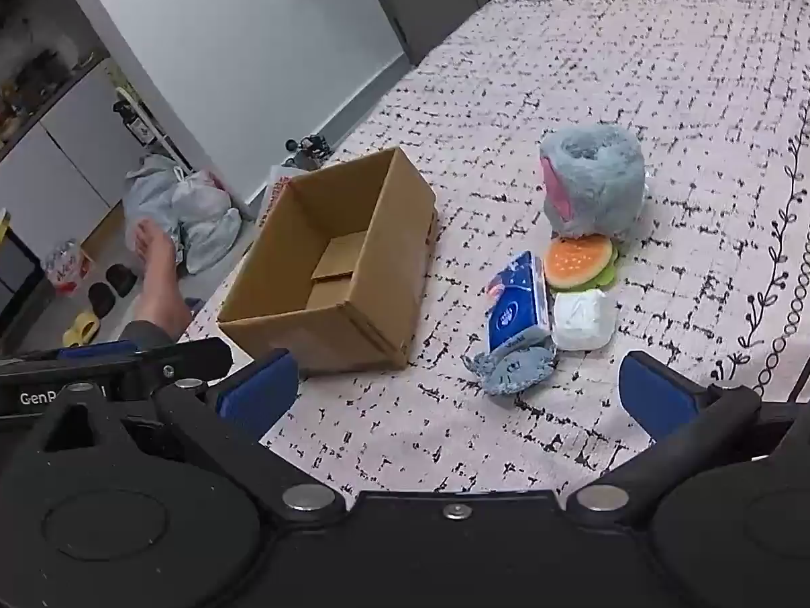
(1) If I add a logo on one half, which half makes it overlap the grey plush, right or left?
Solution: Right
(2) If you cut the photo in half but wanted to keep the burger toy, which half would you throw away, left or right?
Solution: Left
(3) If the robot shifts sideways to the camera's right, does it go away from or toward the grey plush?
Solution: Toward
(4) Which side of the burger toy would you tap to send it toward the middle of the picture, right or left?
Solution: Right
